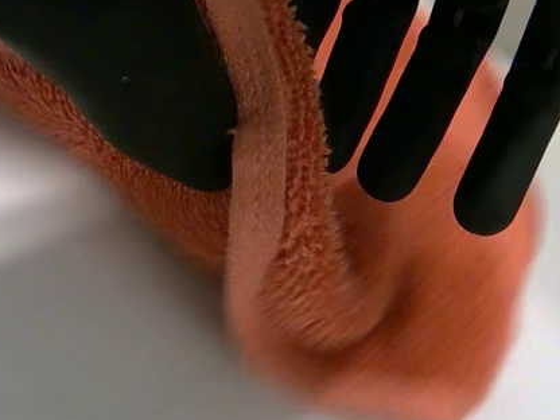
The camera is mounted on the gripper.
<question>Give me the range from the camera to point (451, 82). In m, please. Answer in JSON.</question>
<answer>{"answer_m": 0.125}</answer>
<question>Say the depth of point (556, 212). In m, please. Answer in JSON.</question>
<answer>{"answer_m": 0.332}</answer>
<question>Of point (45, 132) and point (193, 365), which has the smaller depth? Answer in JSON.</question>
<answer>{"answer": "point (193, 365)"}</answer>
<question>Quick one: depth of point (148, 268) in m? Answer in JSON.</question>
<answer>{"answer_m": 0.138}</answer>
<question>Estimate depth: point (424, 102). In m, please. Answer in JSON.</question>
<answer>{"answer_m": 0.126}</answer>
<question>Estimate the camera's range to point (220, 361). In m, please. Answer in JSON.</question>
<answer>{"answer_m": 0.129}</answer>
